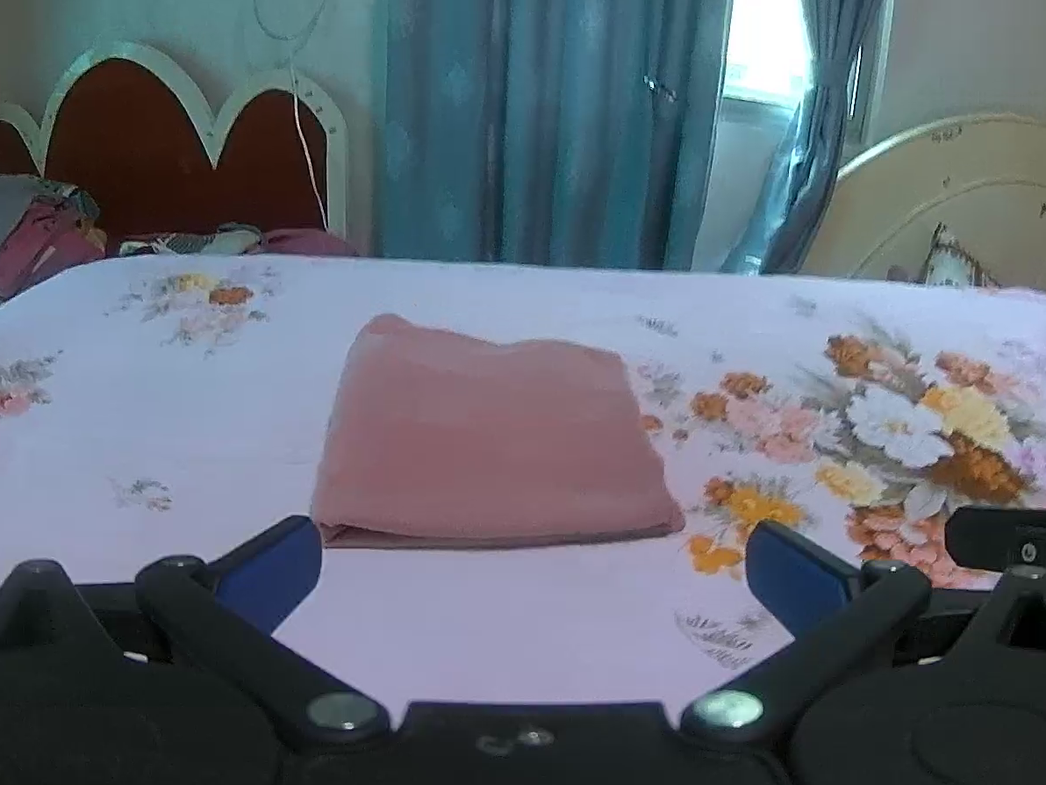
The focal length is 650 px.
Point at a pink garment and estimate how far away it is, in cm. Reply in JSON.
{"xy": [491, 441], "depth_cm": 50.8}
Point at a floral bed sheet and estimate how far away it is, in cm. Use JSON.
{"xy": [114, 406], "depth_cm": 50.3}
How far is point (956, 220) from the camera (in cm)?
164.5
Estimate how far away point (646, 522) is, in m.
0.433
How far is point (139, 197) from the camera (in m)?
1.613
